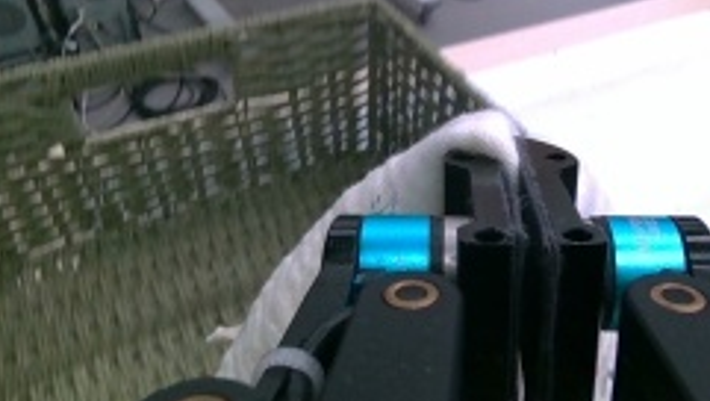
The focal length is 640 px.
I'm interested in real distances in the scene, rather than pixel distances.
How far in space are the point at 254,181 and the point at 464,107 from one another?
16.2 cm

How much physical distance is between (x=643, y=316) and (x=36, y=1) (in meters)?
1.551

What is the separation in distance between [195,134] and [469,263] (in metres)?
0.317

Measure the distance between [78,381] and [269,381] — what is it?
0.297 meters

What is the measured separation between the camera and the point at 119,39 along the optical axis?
5.158 ft

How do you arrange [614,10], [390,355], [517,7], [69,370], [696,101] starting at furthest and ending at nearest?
[517,7], [614,10], [696,101], [69,370], [390,355]

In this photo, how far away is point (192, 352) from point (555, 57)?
0.384 meters

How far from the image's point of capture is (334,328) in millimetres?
74

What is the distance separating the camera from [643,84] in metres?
0.506

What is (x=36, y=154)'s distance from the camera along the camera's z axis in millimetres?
346

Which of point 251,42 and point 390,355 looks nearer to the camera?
point 390,355

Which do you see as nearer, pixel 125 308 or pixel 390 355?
pixel 390 355

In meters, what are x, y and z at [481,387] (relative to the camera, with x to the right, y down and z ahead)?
(0.017, 0.024, 0.083)

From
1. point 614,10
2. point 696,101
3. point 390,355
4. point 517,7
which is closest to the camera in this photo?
point 390,355

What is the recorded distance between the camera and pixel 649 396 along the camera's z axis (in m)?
0.064

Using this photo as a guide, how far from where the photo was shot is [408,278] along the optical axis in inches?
2.92

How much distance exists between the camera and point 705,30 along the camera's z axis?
1.870ft

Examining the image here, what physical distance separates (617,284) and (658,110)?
18.05 inches

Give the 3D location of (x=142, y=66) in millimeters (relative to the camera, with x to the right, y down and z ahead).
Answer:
(-105, -68, 335)

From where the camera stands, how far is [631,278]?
77 mm

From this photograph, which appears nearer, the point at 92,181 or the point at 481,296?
the point at 481,296

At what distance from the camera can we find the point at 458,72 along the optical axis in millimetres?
303

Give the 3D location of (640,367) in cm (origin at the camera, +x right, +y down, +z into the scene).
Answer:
(3.1, 1.8, 6.6)
